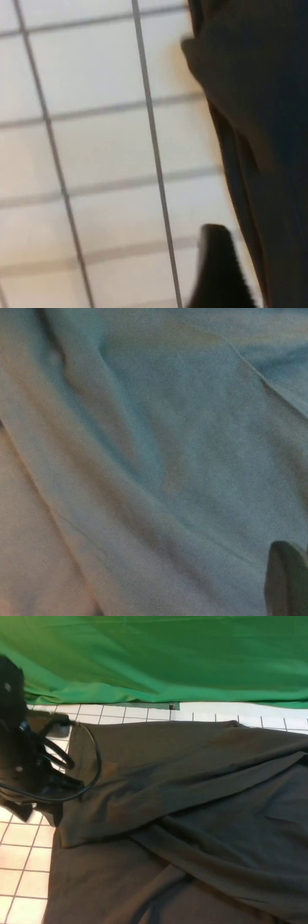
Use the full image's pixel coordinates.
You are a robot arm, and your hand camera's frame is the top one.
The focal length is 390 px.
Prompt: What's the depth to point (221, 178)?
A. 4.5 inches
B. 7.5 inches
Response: B. 7.5 inches

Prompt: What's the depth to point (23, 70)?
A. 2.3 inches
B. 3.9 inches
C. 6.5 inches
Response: C. 6.5 inches

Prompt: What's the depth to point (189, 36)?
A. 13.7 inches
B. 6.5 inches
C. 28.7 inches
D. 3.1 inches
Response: B. 6.5 inches

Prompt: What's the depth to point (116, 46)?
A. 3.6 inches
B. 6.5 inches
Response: B. 6.5 inches

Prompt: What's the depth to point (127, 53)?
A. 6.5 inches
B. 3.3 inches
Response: A. 6.5 inches

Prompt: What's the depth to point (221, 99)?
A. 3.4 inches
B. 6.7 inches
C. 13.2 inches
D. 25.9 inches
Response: B. 6.7 inches

